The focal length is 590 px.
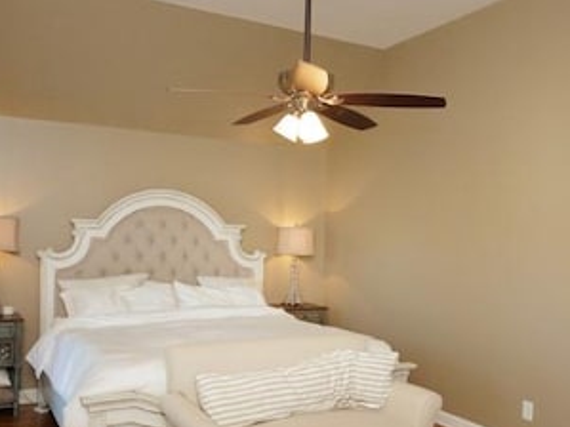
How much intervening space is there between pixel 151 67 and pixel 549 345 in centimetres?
351

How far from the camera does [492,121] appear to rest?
4.19 m

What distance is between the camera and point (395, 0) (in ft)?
14.0

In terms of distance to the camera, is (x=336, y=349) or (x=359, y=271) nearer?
(x=336, y=349)

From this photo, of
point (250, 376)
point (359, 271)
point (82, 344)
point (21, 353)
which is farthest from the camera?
point (359, 271)

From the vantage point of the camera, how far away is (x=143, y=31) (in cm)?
439

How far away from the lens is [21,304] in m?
4.91

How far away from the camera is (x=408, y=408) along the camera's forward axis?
3.12 metres

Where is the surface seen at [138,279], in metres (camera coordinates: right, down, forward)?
(-1.24, 0.57, 5.02)

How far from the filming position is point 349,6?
4371 mm

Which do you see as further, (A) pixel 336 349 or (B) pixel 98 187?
(B) pixel 98 187

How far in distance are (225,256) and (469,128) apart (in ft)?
8.19

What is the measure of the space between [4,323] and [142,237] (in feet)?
4.28

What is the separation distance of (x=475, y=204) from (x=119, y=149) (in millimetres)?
3070

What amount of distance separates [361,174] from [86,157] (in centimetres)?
247

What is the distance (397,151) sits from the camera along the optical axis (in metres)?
5.14

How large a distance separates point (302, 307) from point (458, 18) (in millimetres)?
2857

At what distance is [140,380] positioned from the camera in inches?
123

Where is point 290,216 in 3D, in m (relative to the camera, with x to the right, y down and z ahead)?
(0.06, 0.04, 6.01)

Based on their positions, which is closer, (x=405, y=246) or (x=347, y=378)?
(x=347, y=378)

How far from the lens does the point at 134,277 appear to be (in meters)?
5.04

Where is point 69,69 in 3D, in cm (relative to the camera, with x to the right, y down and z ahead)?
(-160, -106, 455)

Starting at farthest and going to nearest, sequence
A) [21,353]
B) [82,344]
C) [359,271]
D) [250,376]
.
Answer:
1. [359,271]
2. [21,353]
3. [82,344]
4. [250,376]
